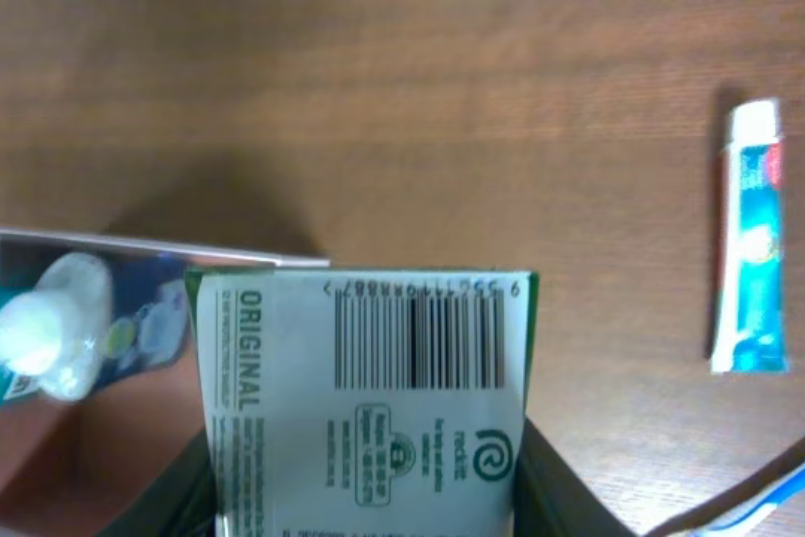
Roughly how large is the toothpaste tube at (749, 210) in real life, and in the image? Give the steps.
Physical size ~ 14.7 cm
Endpoints: (749, 103), (749, 370)
Apparent size = 370 - 103 = 267 px
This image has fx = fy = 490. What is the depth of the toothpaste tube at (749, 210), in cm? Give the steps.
Distance = focal length * physical size / apparent size = 490 * 14.7 / 267 = 27.0 cm
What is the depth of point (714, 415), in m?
0.279
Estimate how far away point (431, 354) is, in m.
0.072
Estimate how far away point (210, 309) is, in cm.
7.4
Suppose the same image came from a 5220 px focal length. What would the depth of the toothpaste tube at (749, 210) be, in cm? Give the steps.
Distance = focal length * physical size / apparent size = 5220 * 14.7 / 267 = 287.4 cm
